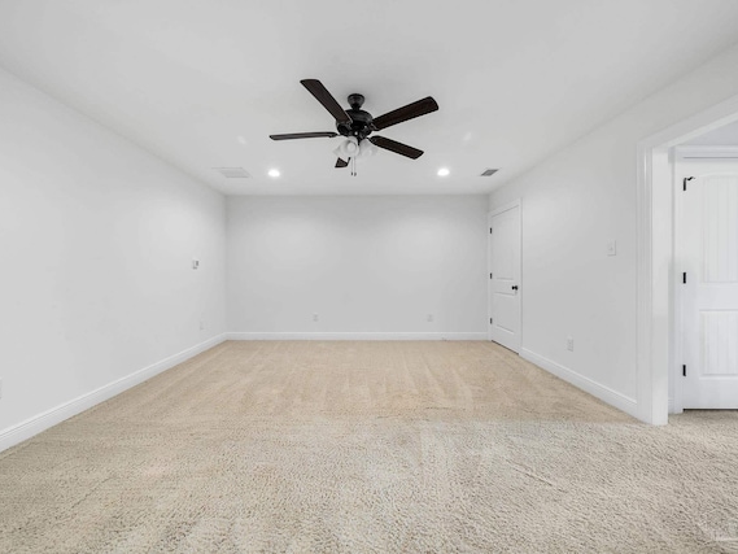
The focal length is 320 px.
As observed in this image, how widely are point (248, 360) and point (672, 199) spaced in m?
4.44

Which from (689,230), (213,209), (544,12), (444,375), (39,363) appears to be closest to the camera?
(544,12)

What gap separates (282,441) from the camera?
2.07 meters

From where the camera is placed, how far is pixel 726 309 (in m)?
2.64

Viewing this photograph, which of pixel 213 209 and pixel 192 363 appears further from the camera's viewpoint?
pixel 213 209

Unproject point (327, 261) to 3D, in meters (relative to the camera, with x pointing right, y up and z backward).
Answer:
(-0.71, 0.26, -5.32)

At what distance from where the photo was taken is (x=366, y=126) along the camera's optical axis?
231cm

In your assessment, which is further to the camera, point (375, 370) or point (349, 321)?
point (349, 321)

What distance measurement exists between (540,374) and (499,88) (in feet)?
9.39

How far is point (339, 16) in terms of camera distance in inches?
62.9

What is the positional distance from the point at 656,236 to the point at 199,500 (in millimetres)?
3352

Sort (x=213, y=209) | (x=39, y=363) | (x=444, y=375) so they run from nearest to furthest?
(x=39, y=363) < (x=444, y=375) < (x=213, y=209)

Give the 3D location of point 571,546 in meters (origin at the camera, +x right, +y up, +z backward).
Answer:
(0.81, -1.09, -1.32)

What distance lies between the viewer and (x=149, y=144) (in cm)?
312

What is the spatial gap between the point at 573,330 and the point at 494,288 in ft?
6.34

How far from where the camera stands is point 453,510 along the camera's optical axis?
1488 millimetres

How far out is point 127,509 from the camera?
1.44 meters

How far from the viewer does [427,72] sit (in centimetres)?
205

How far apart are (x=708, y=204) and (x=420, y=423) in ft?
9.26

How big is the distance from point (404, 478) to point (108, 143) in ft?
11.6

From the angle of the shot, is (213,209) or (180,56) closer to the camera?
(180,56)

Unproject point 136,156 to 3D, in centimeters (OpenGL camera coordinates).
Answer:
(-233, 121, -311)

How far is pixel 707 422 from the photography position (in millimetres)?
2443
